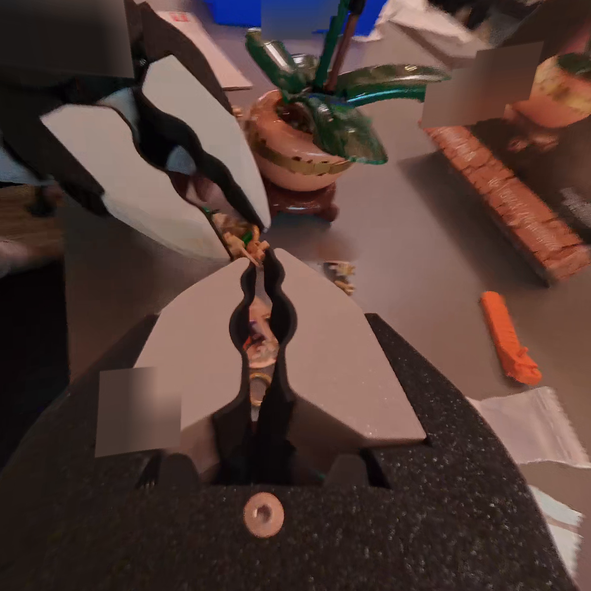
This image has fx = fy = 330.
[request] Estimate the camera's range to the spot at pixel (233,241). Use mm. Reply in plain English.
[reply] From where the picture was taken, the spot at pixel (233,241) is about 143 mm away.
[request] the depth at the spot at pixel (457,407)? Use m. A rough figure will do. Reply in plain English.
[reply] The spot at pixel (457,407) has a depth from the camera of 0.07 m.
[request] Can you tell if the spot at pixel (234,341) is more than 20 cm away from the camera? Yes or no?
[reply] No
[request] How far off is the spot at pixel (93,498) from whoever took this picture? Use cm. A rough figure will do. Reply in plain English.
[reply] From the lens, the spot at pixel (93,498) is about 5 cm away.
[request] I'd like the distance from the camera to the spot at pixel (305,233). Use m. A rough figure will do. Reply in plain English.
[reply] The distance between the lens and the spot at pixel (305,233) is 0.27 m.
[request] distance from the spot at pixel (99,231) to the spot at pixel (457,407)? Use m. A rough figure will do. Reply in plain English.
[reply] Between the spot at pixel (99,231) and the spot at pixel (457,407), the distance is 0.23 m.
